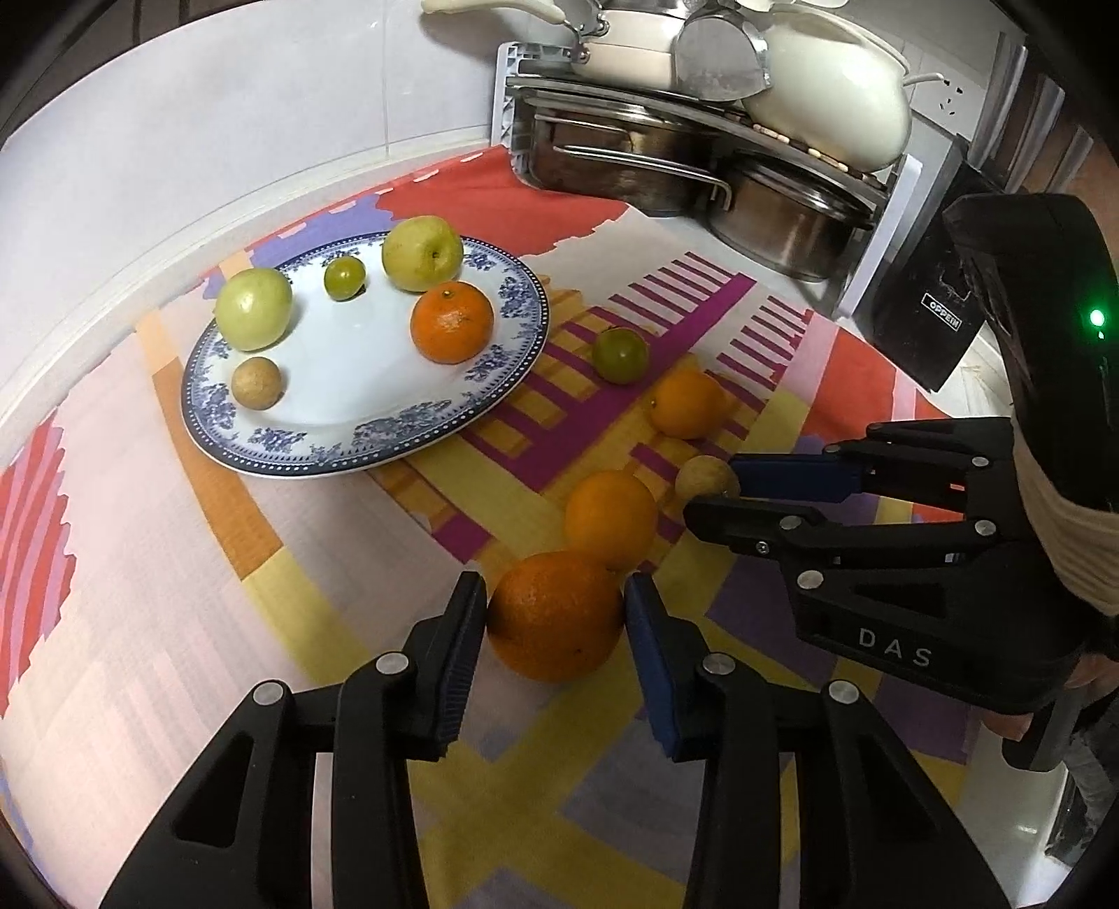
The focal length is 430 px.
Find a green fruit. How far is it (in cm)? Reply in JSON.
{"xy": [619, 354], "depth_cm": 19.8}
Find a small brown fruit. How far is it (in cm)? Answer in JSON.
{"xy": [703, 476], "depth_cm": 15.8}
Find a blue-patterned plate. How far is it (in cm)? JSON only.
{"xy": [364, 447], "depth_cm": 16.2}
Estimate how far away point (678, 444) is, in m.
0.195
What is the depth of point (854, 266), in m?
0.251
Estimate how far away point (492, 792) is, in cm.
10.7
